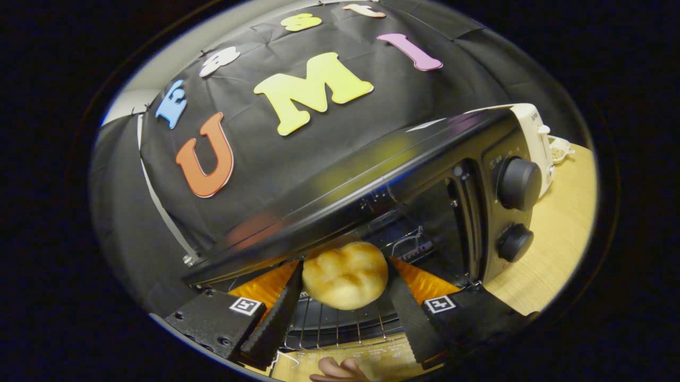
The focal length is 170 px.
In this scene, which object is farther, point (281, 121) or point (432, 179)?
point (281, 121)

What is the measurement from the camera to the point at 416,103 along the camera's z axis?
0.43 m

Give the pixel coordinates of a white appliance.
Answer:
(536, 138)

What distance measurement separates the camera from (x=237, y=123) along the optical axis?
468mm

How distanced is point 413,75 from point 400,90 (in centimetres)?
10.8

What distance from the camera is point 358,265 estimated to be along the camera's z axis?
0.375 feet

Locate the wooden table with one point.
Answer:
(558, 228)

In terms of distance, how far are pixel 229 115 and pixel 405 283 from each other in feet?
2.36

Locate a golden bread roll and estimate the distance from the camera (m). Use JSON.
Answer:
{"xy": [345, 276], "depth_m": 0.108}

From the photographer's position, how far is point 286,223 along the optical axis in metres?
0.07

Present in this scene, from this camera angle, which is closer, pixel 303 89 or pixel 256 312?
pixel 256 312

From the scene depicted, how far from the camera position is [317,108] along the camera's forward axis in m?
0.46

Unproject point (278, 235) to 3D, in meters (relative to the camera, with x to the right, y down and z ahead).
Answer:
(-0.028, 0.019, 0.070)

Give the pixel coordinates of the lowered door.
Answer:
(372, 358)

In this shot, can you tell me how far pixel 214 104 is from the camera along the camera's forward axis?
1.484 feet

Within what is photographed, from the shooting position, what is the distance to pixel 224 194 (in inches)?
19.79

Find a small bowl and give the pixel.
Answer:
(560,151)

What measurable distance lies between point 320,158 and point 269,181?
17.4 cm

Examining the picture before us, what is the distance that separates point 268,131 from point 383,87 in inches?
15.61

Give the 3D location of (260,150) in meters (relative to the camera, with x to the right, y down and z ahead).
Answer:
(-0.259, -0.171, 0.479)

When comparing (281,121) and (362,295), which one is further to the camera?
(281,121)

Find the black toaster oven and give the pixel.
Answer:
[372,175]

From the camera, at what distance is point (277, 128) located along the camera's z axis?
47.0 centimetres
